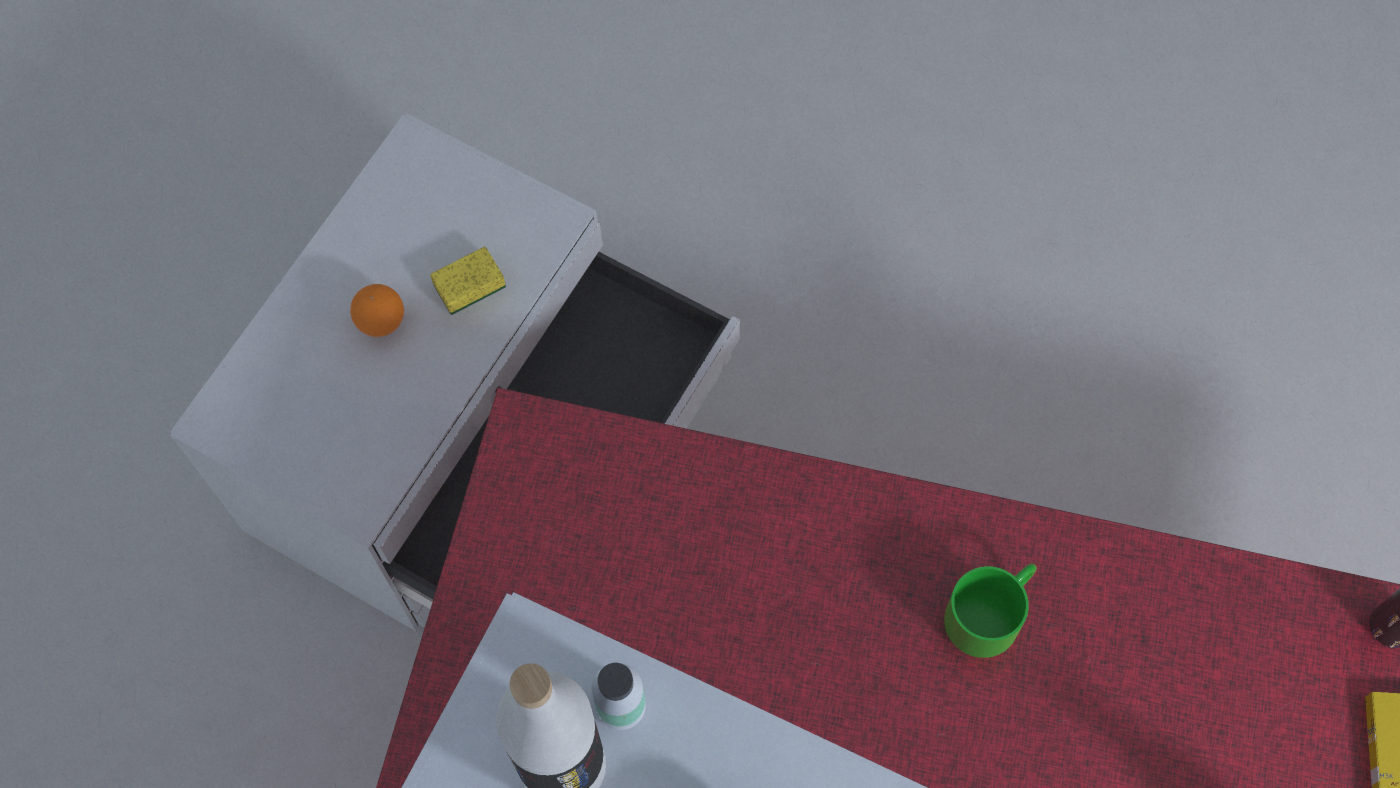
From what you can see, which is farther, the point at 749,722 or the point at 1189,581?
the point at 1189,581

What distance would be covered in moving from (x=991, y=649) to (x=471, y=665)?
70.3 cm

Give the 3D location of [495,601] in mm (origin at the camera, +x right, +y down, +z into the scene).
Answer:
(-241, 245, 2184)

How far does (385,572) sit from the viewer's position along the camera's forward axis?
2.525 m

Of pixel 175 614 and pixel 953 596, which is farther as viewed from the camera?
pixel 175 614

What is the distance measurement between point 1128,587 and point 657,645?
1.834 ft

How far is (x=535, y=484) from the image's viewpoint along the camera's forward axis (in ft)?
7.347

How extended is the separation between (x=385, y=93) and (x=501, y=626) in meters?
1.678

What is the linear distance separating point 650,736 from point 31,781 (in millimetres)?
1443

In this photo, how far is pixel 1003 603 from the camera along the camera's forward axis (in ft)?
7.122

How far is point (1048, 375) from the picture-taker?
2.938m

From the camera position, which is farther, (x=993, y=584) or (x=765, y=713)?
(x=993, y=584)

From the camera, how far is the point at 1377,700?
2100 mm

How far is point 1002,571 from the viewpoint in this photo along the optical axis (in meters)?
2.111

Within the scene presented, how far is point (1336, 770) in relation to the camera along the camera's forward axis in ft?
6.873

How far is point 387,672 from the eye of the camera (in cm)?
276.6

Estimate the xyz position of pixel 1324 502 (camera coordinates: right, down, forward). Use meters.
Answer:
(0.963, 0.167, 2.850)
